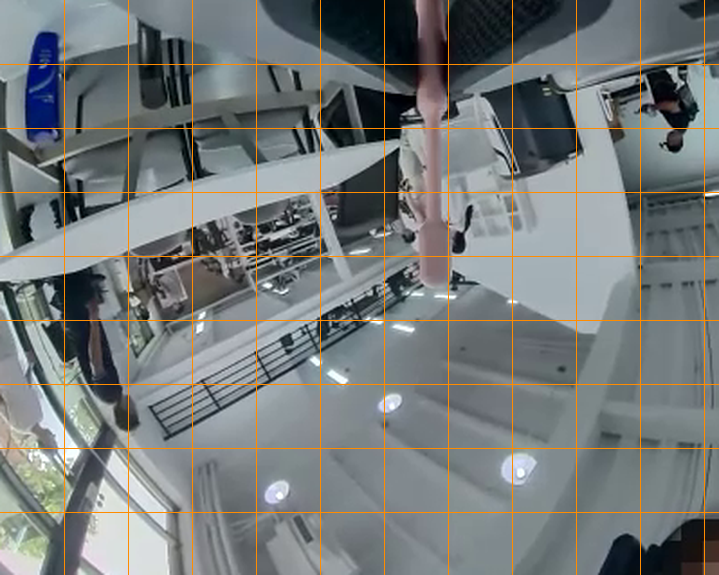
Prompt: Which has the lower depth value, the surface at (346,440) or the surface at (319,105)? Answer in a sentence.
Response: The surface at (319,105) is closer.

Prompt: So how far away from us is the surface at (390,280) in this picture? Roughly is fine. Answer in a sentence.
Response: It's roughly 7.7 metres from the lens.

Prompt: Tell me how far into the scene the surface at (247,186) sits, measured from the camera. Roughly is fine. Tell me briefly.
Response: 0.7 metres.

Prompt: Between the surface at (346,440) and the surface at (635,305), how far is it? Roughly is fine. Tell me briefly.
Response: Around 6.7 metres.

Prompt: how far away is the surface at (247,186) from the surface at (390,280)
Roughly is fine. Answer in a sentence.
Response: My estimate is 7.1 metres.

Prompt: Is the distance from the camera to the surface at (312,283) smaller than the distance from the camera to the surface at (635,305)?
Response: no

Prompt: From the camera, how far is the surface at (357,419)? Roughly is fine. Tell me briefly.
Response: Depth: 6.8 metres.

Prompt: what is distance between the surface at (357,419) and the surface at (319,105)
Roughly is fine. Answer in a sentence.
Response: That's roughly 7.1 metres.

